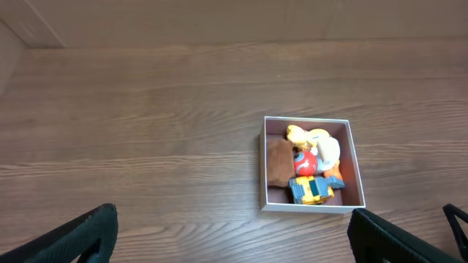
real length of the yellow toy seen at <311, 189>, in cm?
8.0 cm
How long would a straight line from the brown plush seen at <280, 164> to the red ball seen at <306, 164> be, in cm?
5.9 cm
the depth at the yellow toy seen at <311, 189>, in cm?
47.2 cm
